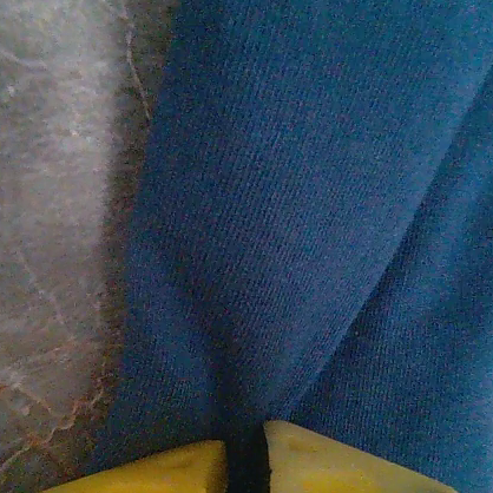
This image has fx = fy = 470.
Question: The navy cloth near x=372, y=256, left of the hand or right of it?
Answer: Right

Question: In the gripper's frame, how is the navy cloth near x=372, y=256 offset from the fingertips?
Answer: Right: 2.6 cm; up: 3.6 cm; forward: 1.3 cm

